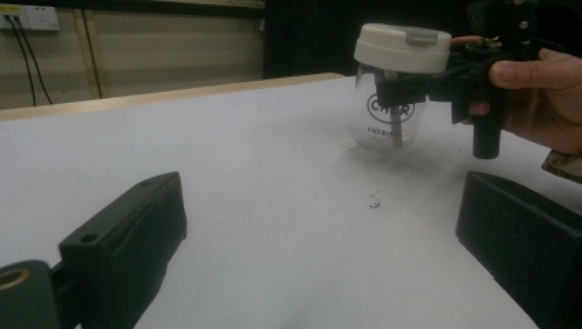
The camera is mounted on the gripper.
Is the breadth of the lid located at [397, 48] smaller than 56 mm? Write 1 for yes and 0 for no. 1
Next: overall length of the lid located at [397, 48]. It's 78 mm long.
